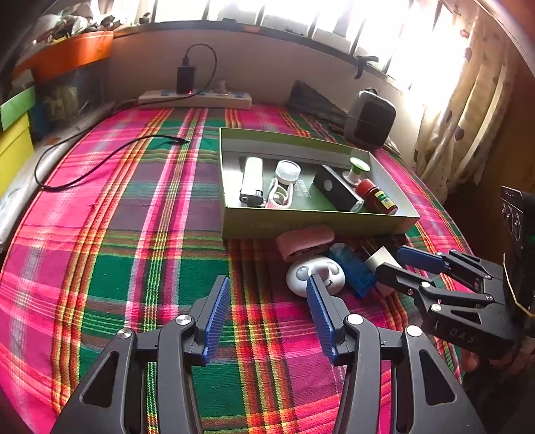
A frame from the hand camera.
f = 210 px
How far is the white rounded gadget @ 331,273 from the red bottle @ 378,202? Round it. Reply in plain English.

The 3D distance between the white rounded gadget @ 331,273 and the red bottle @ 378,202 comes to 5 inches.

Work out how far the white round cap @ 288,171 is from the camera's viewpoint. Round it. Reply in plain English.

In this image, the depth of the white round cap @ 288,171 is roughly 9 inches.

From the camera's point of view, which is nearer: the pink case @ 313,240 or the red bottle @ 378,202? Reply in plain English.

Between the pink case @ 313,240 and the red bottle @ 378,202, the one more in the foreground is the pink case.

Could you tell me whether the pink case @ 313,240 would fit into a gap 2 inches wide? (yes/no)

yes

